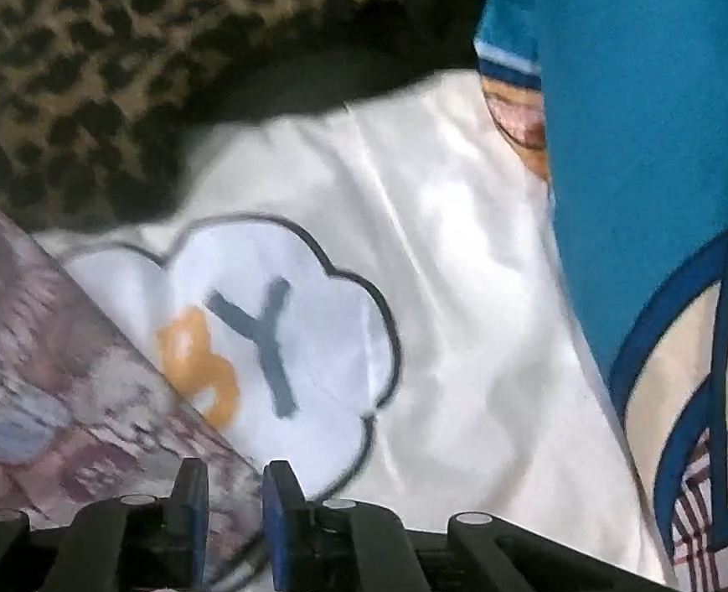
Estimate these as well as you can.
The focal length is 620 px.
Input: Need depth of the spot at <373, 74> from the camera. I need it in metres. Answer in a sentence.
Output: The spot at <373, 74> lies at roughly 0.279 m from the camera.
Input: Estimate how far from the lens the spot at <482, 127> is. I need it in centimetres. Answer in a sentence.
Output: Along the camera's viewing axis, the spot at <482, 127> is 29.0 cm out.
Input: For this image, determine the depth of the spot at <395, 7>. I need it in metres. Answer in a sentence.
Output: The spot at <395, 7> is at a depth of 0.259 m.
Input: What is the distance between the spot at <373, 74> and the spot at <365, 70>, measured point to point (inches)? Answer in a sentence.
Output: The vector from the spot at <373, 74> to the spot at <365, 70> has a length of 0.2 in.
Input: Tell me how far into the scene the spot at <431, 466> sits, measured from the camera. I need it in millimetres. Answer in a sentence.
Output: The camera is separated from the spot at <431, 466> by 210 mm.
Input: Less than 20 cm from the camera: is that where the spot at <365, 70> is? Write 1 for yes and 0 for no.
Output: 0
